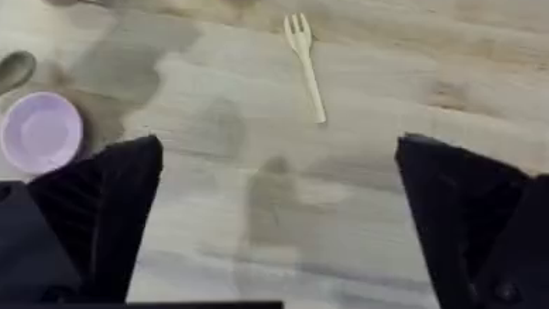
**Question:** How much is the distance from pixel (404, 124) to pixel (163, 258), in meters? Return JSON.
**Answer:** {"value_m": 0.267}

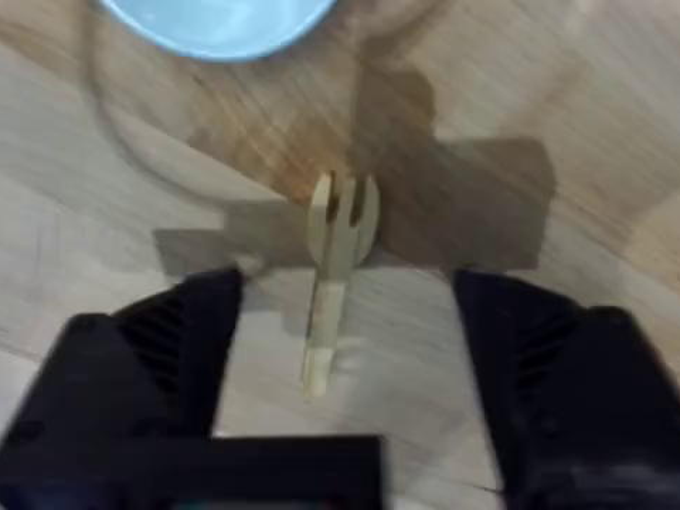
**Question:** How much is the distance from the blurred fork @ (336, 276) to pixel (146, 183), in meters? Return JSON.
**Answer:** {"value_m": 0.077}

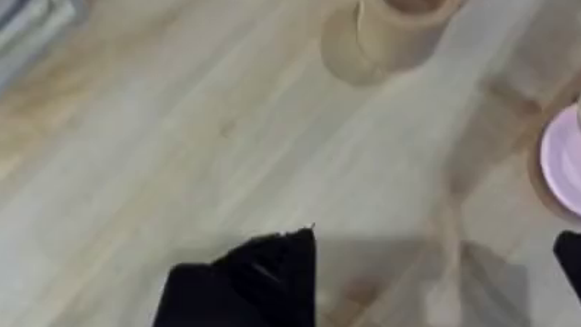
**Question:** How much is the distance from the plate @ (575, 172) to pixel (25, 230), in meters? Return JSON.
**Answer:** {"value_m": 0.361}

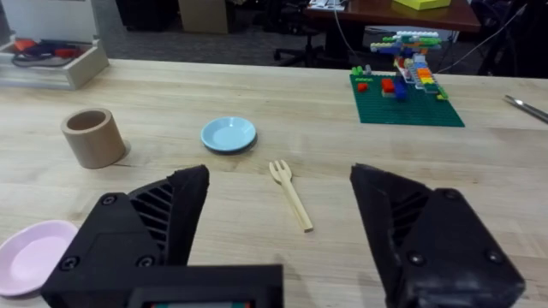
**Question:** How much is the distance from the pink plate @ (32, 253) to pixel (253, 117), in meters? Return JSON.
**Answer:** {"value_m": 0.320}

